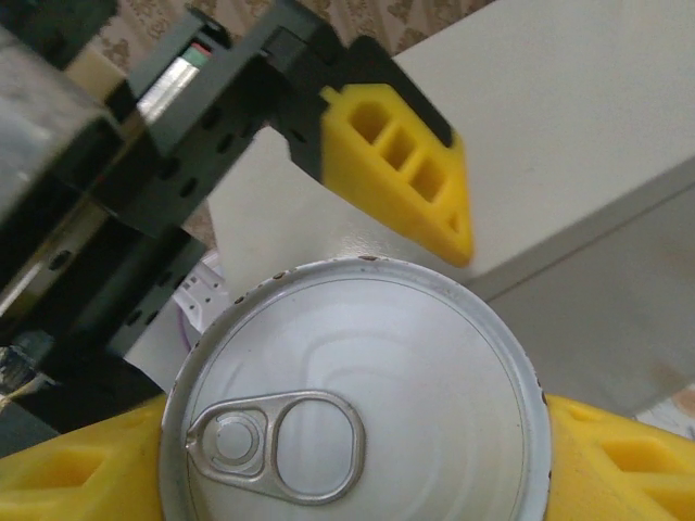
(1) Which side of the pale pull-tab lid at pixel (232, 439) would you tap to send it toward the middle of the picture, left or right?
Solution: Left
(2) Which half of the photo, right or left, would you crop off to get rid of the pale pull-tab lid?
Solution: Left
